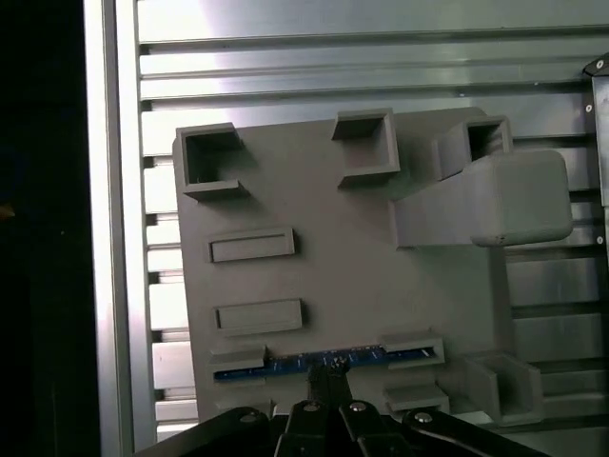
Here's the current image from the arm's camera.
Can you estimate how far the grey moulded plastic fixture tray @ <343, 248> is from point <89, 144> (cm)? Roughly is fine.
19
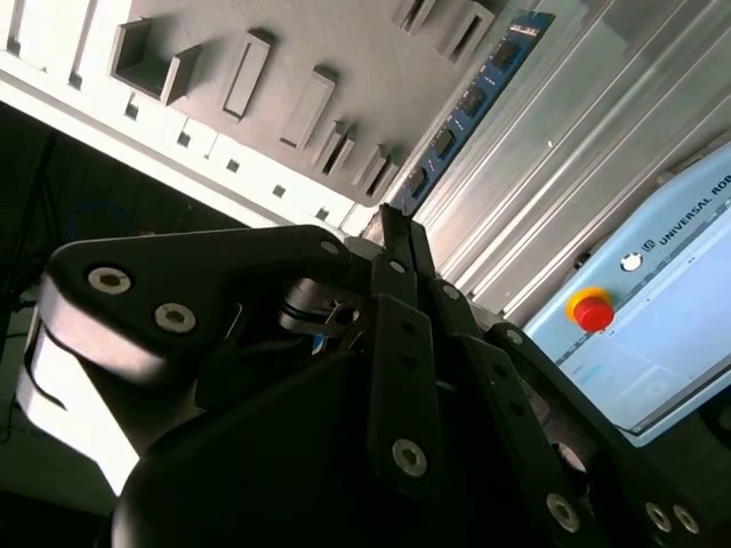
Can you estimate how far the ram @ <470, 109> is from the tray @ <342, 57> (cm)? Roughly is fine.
17
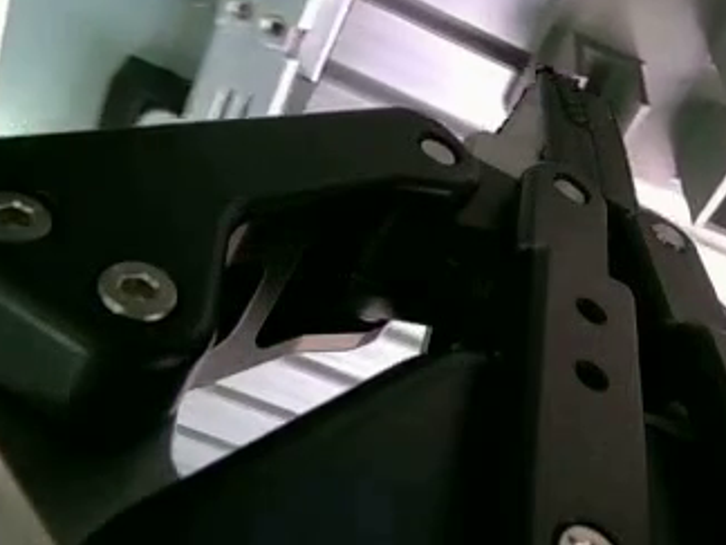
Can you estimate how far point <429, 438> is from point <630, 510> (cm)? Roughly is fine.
2
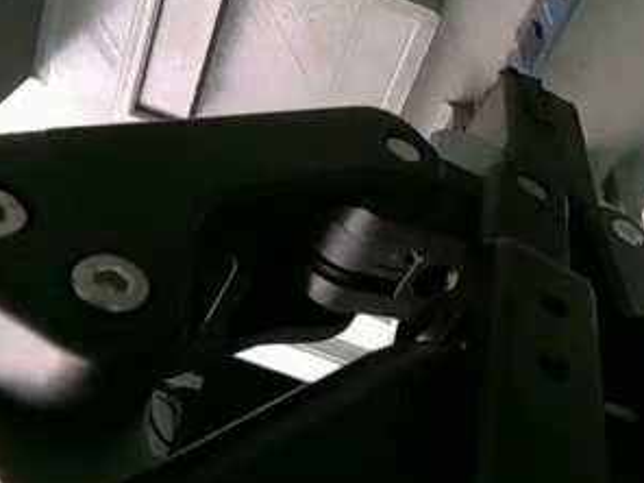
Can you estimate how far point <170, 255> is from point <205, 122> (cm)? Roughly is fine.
3
